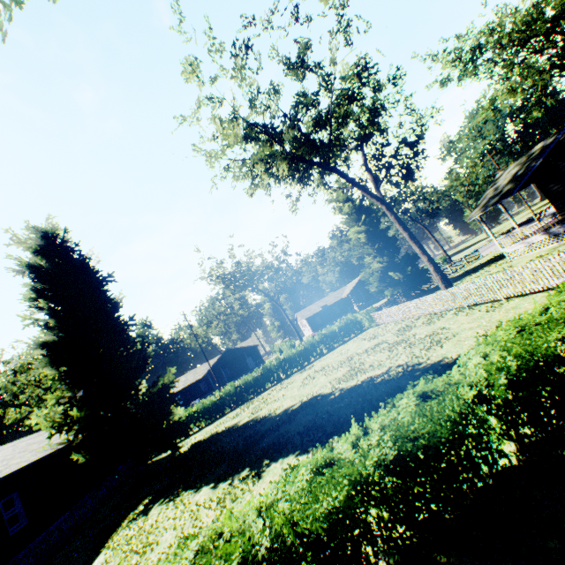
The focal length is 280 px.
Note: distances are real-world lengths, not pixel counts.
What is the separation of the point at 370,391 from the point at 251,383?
60.5 ft

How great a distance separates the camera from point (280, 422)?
47.9ft

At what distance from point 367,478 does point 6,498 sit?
62.2 feet

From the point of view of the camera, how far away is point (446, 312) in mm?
17625

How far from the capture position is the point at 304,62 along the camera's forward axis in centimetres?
1573

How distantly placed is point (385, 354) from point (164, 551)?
1277cm

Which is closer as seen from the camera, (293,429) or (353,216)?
(293,429)

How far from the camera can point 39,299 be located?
17.9 metres

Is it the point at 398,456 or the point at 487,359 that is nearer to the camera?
the point at 398,456

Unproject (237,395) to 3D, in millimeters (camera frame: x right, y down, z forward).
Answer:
(-4367, 11112, 27672)

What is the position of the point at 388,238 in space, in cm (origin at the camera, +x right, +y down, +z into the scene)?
(1193, -490, 3167)

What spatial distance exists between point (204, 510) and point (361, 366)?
10.3 metres

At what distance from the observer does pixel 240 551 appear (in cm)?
365

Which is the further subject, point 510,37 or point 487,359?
point 510,37

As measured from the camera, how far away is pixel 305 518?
3.79m

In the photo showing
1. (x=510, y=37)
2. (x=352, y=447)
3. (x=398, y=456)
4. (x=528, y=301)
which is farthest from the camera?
(x=510, y=37)

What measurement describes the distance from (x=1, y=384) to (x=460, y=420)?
54.7 m

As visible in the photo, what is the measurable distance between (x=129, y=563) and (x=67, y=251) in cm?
1887

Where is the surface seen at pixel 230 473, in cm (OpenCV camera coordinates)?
(-210, 776, 1148)

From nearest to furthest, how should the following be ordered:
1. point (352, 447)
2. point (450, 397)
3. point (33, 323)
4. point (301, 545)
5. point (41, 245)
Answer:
point (301, 545)
point (450, 397)
point (352, 447)
point (33, 323)
point (41, 245)

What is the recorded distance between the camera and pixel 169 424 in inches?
797

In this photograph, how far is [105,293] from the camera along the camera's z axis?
861 inches

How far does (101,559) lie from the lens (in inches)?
407
